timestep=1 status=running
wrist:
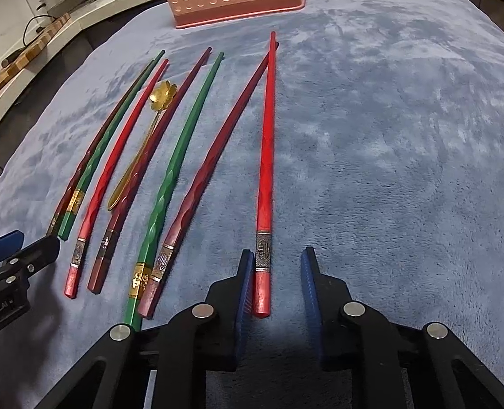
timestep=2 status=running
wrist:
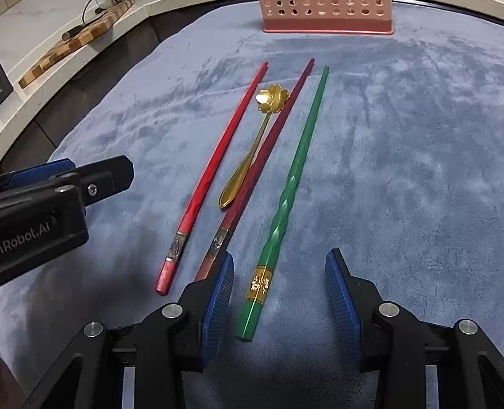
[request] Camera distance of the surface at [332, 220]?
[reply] ~14.8 cm.
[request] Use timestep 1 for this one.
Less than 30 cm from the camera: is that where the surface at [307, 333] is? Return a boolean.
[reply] True
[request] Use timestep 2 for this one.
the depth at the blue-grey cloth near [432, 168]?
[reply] ~14.6 cm.
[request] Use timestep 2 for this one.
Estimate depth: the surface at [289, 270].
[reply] ~13.8 cm.
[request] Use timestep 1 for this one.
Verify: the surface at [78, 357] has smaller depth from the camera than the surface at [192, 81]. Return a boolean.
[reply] True
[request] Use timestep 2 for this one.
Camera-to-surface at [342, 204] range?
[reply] ~15.2 cm.
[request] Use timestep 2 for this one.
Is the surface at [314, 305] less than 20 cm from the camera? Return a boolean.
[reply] True
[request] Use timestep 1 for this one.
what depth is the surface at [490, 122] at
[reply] ~12.6 cm.
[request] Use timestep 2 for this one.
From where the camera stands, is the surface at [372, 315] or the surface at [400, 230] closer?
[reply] The surface at [372, 315].
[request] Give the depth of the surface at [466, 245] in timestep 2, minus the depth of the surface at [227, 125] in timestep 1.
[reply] -5.6 cm.
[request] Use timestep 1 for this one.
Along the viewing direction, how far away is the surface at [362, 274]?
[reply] ~10.9 cm.
